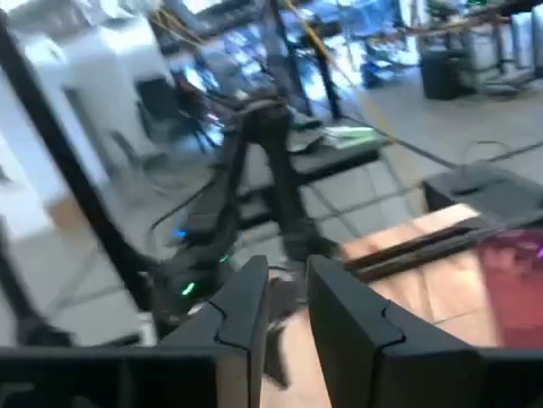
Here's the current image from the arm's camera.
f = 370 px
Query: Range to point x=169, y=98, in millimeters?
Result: 4329
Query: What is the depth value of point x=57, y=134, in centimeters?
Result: 60.9
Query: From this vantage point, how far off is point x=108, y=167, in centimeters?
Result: 451.2
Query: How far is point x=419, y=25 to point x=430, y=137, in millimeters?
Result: 1669
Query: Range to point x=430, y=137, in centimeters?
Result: 368.3
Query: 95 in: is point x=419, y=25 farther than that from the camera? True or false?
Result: true
